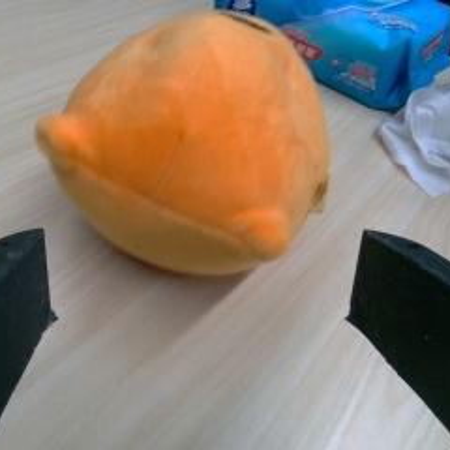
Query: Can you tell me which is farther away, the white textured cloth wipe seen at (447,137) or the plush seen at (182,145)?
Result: the white textured cloth wipe
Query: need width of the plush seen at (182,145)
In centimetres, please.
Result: 11.9 cm
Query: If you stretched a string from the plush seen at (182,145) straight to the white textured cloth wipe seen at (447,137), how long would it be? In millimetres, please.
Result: 260 mm
